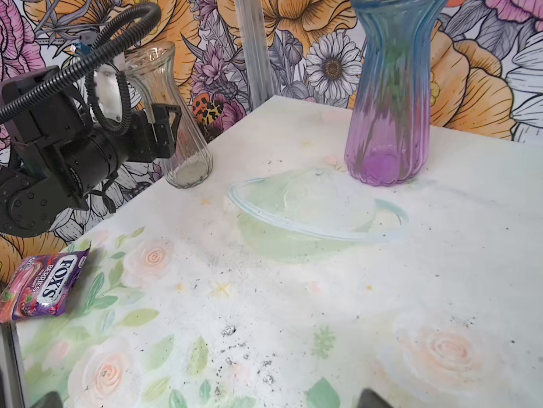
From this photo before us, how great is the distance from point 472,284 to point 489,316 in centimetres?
3.4

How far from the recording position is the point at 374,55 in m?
0.396

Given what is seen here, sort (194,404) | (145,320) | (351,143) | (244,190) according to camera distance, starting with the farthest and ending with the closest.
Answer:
(244,190)
(351,143)
(145,320)
(194,404)

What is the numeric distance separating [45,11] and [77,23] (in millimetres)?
48

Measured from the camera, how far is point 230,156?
0.613 meters

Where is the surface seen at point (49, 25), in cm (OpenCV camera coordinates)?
(-35.6, -26.8, 43.7)

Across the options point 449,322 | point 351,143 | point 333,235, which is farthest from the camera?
point 351,143

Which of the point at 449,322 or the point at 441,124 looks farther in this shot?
the point at 441,124

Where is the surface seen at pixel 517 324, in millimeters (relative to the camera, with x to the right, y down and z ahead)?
(222, 107, 319)

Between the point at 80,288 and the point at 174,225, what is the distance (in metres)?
0.182

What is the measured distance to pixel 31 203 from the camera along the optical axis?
0.818 feet

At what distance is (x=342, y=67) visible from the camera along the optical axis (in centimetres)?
64.9

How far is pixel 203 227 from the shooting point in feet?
1.563

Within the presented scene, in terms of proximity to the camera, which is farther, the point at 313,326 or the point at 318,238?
the point at 318,238

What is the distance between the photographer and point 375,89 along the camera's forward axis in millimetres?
419

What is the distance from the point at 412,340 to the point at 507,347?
73mm

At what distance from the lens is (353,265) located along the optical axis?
0.386 m

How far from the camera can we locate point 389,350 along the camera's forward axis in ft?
1.019

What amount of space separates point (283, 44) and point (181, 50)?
227 mm

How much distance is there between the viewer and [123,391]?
29.8 cm

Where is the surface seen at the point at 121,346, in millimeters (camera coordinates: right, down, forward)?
(-197, 175, 339)

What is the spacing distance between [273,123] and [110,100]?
38.5 cm

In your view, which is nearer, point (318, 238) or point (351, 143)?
point (318, 238)
